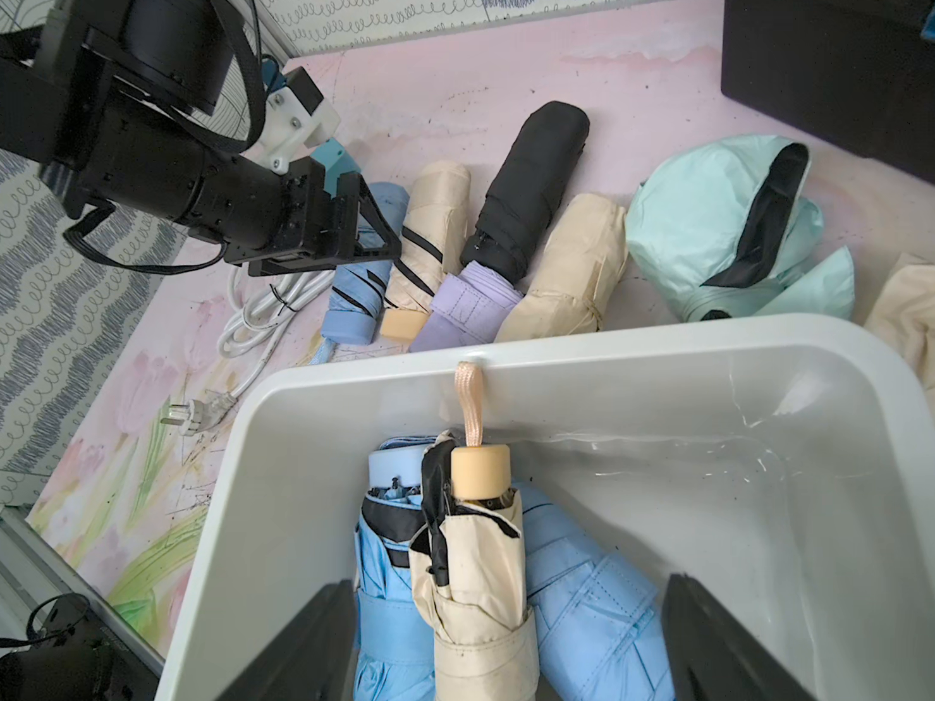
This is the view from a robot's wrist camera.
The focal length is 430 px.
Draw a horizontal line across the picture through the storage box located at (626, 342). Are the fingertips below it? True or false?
True.
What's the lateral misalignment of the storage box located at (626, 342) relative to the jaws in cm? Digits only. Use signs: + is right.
+4.7
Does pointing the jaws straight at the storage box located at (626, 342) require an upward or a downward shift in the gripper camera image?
up
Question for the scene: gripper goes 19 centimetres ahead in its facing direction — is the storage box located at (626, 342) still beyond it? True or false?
False.
